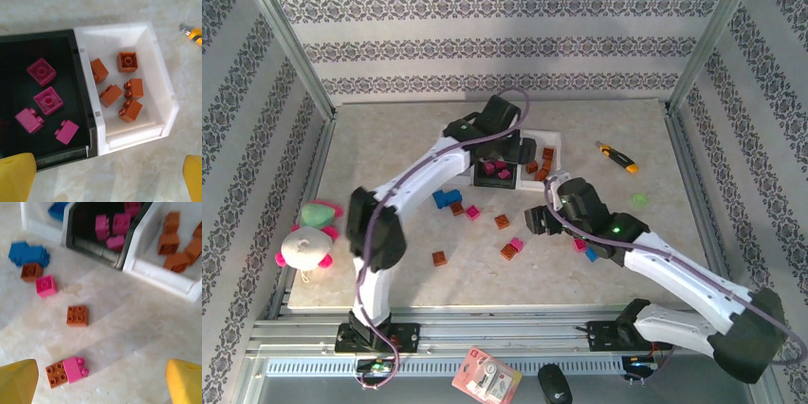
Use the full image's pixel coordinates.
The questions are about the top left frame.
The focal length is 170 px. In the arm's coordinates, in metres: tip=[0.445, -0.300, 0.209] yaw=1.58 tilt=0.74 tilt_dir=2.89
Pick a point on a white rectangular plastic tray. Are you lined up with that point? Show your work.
White rectangular plastic tray: pixel (163, 88)
Spot straight below the gripper: (84, 152)
Error right in the image: about 0.108 m
Error up in the image: about 0.093 m
Image right, in the arm's axes = (cos(yaw), sin(yaw)) = (cos(1.58), sin(1.58)) = (-0.009, 1.000)
Image up, in the arm's axes = (-sin(yaw), cos(yaw)) = (-1.000, -0.009)
Move = error right * image right + error up * image up = 0.108 * (-0.009, 1.000) + 0.093 * (-1.000, -0.009) = (-0.094, 0.107) m
Goal = tip + move = (0.445, -0.300) + (-0.094, 0.107) = (0.351, -0.193) m
Distance to move = sqrt((-0.094)^2 + 0.107^2) = 0.142 m
Lined up (within 0.02 m)? 0.142 >= 0.02, so no
